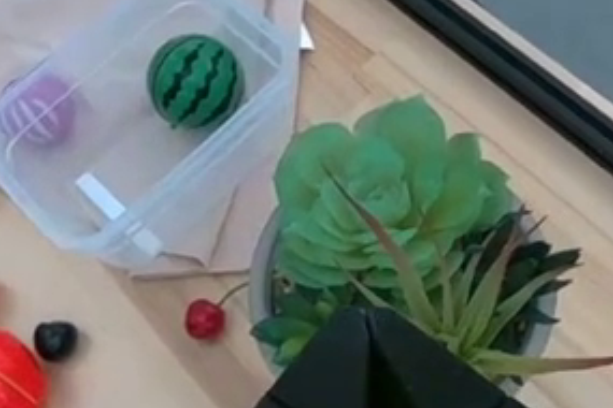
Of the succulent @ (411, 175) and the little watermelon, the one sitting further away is the little watermelon.
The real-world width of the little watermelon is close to 5.8 centimetres.
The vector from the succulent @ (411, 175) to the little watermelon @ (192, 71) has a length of 19.7 centimetres.
